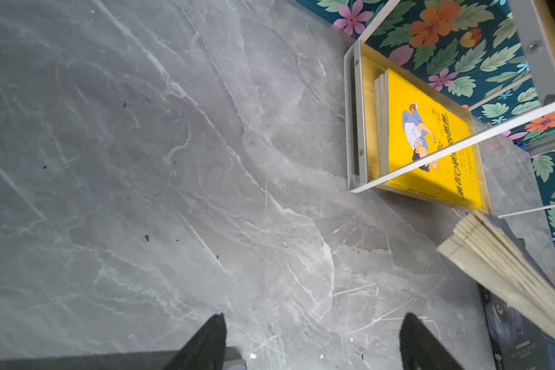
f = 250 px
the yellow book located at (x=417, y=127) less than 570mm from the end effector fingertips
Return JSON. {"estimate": true}
